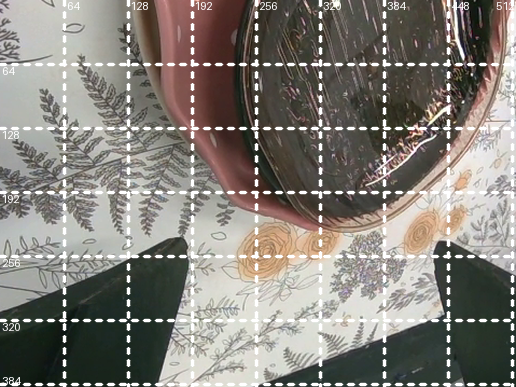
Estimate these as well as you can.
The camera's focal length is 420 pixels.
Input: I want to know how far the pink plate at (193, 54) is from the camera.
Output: 0.151 metres
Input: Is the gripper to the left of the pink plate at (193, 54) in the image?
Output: no
